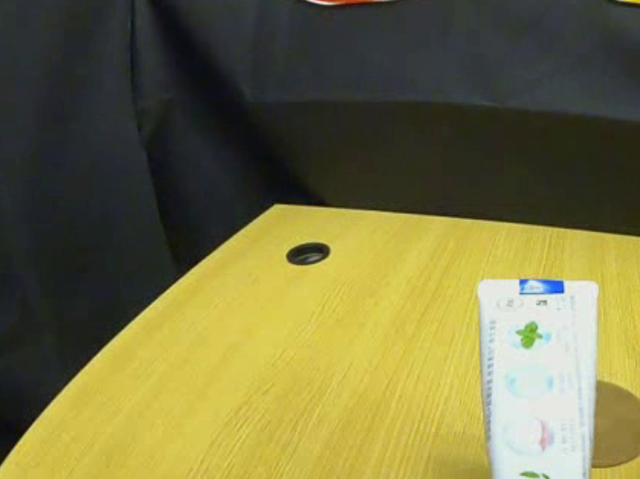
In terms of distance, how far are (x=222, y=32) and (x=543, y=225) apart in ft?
1.794

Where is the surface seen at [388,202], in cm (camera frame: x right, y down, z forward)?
(8.9, -5.5, 63.4)

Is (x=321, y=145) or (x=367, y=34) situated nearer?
(x=367, y=34)

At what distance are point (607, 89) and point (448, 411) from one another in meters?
0.426

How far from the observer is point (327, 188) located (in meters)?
0.673

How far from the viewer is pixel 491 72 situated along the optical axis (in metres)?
0.512

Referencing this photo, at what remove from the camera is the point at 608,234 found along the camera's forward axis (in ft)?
1.587

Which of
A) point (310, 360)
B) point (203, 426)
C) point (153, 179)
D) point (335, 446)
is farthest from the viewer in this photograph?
point (153, 179)

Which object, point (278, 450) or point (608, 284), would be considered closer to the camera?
point (278, 450)

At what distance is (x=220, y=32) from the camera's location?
2.108 ft

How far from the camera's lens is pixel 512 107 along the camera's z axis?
50.8 cm

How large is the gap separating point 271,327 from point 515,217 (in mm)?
330

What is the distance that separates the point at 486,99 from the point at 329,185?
0.248 meters

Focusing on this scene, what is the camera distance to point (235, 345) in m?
0.412

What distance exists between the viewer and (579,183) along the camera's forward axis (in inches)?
19.63

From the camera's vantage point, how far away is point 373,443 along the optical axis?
28.5 cm

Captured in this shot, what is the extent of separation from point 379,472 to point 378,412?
0.173 feet

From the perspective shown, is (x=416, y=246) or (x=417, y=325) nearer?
(x=417, y=325)

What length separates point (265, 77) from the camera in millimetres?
646

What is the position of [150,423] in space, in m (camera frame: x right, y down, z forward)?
(-0.148, 0.146, 0.341)

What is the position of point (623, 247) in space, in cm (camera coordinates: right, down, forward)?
(32.5, 0.6, 44.8)

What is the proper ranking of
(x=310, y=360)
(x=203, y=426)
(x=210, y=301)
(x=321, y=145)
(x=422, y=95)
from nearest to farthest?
(x=203, y=426), (x=310, y=360), (x=210, y=301), (x=422, y=95), (x=321, y=145)

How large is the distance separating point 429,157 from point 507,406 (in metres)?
0.499
